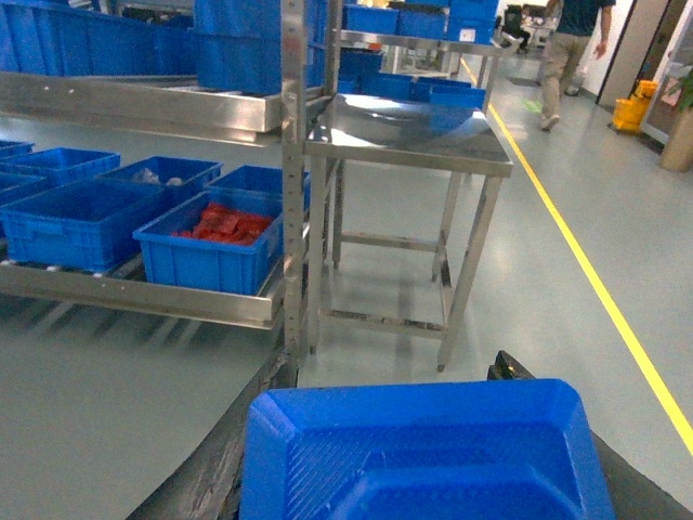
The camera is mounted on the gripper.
Depth of the spot at pixel (295, 103) from the viewer, in centimeters? Number only.
Answer:
104.9
distance camera the spot at pixel (302, 107)
Answer in centimeters. Number only.
Answer:
106.4
Is the spot at pixel (406, 428) nearer the camera than the spot at pixel (114, 216) is?
Answer:
yes
The spot at pixel (534, 458) is how far from the camera, in centimeters? Number only.
Answer:
6.0
